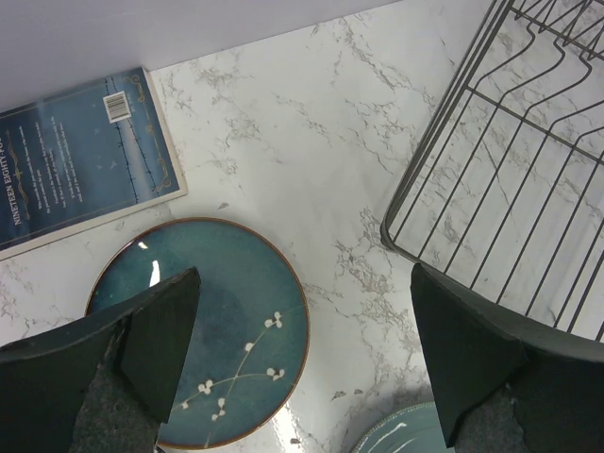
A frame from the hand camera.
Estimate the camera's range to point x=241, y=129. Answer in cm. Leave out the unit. 40.4
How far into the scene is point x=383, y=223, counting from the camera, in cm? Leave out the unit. 39.5
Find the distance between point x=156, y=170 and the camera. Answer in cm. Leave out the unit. 37.5
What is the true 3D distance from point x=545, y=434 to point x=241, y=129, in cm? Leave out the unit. 38.4
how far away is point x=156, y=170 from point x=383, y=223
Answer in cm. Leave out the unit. 24.2
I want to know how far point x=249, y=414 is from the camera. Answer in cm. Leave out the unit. 34.8
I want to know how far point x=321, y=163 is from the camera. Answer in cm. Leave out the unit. 40.2
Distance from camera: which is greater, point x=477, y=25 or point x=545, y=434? point x=477, y=25
